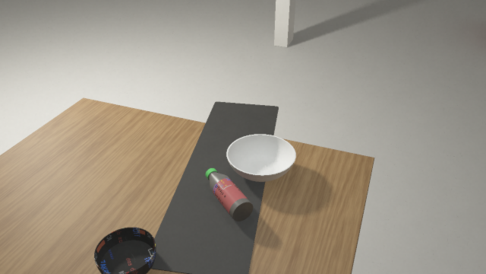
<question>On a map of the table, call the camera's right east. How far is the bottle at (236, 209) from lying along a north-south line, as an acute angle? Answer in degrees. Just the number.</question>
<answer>30</answer>
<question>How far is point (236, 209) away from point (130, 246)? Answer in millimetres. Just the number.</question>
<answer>240</answer>
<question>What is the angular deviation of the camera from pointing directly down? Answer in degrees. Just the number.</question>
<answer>56</answer>
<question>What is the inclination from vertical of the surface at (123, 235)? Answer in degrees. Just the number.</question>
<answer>10</answer>
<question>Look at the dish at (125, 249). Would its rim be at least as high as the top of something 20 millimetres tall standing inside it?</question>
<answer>Yes</answer>
